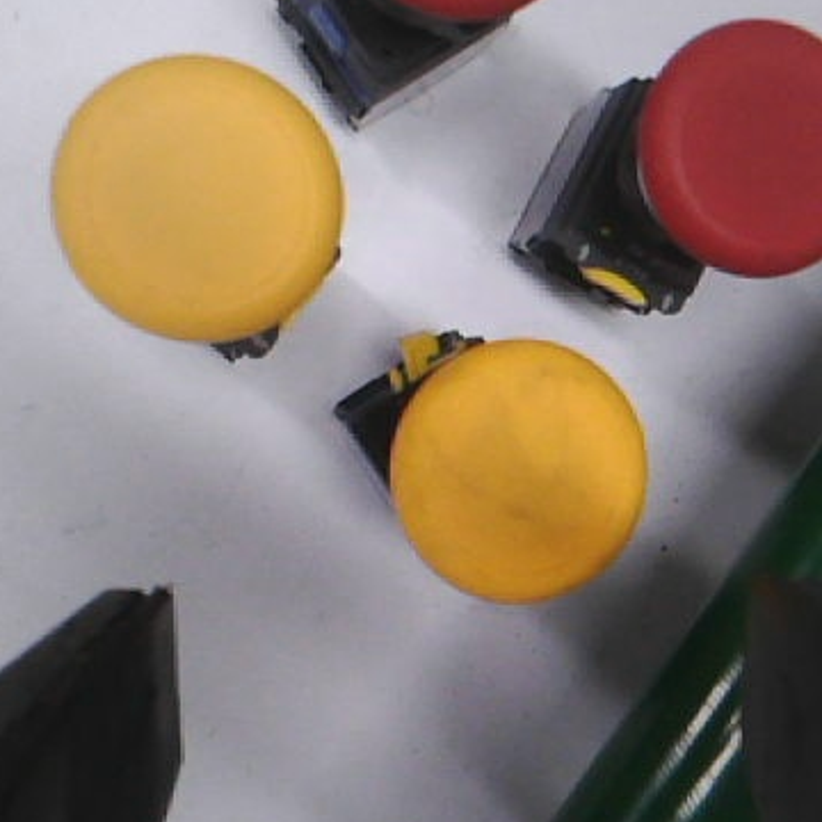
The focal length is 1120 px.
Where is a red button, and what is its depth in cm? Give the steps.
Location: (756, 135)
Endpoints: (758, 21), (758, 275)
Size in the image = 275 - 21 = 254 px
Physical size: about 3.8 cm
Distance from the camera = focal length * physical size / size in the image = 1120 * 3.8 / 254 = 16.8 cm
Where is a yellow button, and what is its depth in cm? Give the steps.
Location: (197, 181)
Endpoints: (53, 198), (341, 198)
Size in the image = 341 - 53 = 288 px
Physical size: about 3.8 cm
Distance from the camera = focal length * physical size / size in the image = 1120 * 3.8 / 288 = 14.8 cm
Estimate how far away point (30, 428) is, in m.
0.218
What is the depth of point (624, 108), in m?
0.208
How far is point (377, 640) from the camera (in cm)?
23.4
